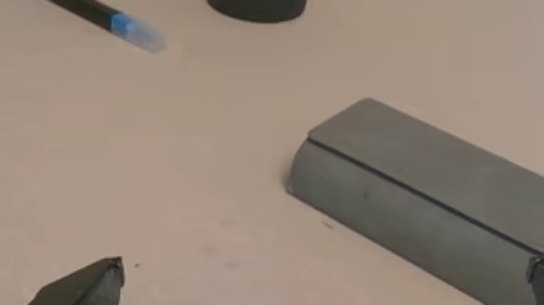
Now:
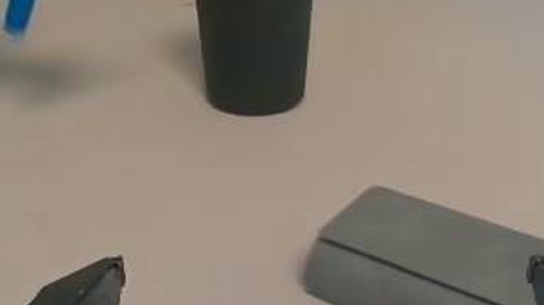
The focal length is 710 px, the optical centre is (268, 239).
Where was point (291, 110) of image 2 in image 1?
[292, 20]
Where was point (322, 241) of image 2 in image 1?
[310, 142]
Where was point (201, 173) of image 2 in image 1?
[197, 71]
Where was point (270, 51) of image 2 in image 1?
out of view
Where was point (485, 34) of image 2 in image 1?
out of view
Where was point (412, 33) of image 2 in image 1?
out of view
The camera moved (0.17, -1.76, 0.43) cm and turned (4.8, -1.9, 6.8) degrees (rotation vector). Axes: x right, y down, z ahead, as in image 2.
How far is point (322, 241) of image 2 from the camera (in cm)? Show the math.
In image 1: (310, 142)
Lens distortion: small
With the camera's turn undone = (310, 142) rotated by (-4.8, 1.9, -6.8) degrees = (325, 196)
Shift in y = 196 - 241 = -45 px
Pixels from centre = 196 - 239 = -43 px
Depth = (focal length * move down - pixels from centre * move ahead) / shift = (710 * (-1.76) - (-43) * 0.43) / (-45) = (-1249.6 - (-18.49)) / (-45) = -1231.11 / (-45) = 27.4 cm
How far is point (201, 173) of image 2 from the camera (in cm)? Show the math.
In image 1: (197, 71)
Lens distortion: small
With the camera's turn undone = (197, 71) rotated by (-4.8, 1.9, -6.8) degrees = (206, 141)
Shift in y = 141 - 173 = -32 px
Pixels from centre = 141 - 239 = -98 px
Depth = (focal length * move down - pixels from centre * move ahead) / shift = (710 * (-1.76) - (-98) * 0.43) / (-32) = (-1249.6 - (-42.14)) / (-32) = -1207.46 / (-32) = 37.7 cm
